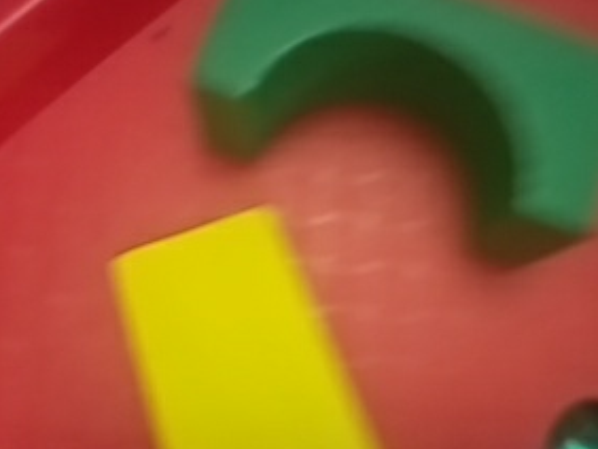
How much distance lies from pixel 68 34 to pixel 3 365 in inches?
2.53

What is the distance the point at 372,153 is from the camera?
0.14 m

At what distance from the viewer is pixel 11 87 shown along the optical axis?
0.13m

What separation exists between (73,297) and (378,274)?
0.192 ft

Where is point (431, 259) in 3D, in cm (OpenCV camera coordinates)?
(2.6, 0.7, 13.6)

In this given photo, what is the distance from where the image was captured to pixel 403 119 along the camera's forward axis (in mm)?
138

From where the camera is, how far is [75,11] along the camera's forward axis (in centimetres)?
13.1

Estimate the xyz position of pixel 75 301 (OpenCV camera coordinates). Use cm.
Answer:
(-4.3, 1.5, 13.2)

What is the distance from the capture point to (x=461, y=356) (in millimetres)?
133

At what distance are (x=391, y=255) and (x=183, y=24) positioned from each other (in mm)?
63

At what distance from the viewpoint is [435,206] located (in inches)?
5.39

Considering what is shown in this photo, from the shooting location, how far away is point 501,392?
0.13 metres

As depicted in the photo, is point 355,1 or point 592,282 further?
point 592,282

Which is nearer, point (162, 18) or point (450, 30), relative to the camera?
point (450, 30)

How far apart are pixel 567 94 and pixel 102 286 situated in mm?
88

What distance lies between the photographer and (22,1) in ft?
0.41

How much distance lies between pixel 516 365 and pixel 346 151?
0.05 m

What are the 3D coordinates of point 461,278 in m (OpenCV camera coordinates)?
(0.031, 0.010, 0.135)

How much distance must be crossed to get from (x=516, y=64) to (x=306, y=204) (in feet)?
0.15

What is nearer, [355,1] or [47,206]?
[355,1]

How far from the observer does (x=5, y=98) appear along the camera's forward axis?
132 mm
